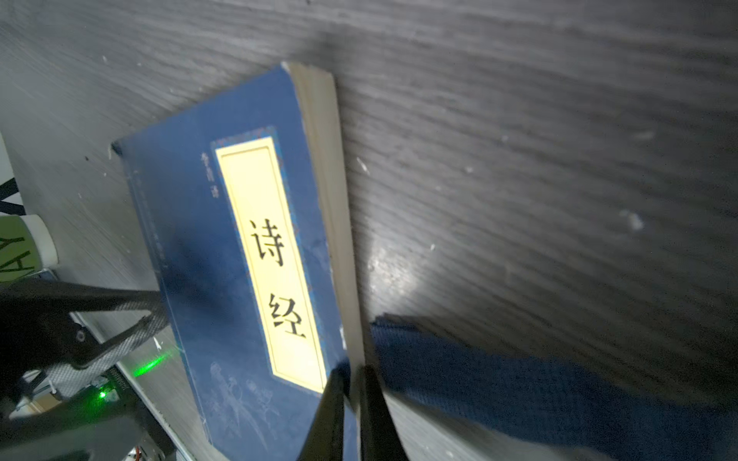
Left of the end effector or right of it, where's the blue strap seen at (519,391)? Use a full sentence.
For alignment with the blue strap seen at (519,391), the direction of travel is right.
